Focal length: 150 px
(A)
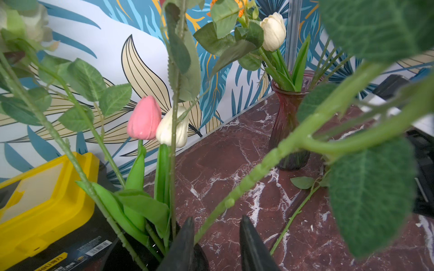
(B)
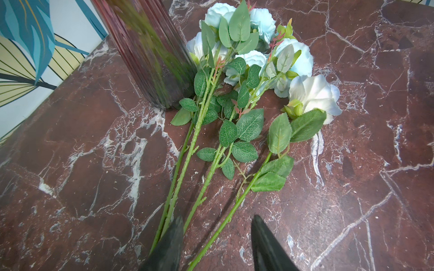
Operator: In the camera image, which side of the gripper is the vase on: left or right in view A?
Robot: right
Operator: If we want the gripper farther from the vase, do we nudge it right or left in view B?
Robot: right
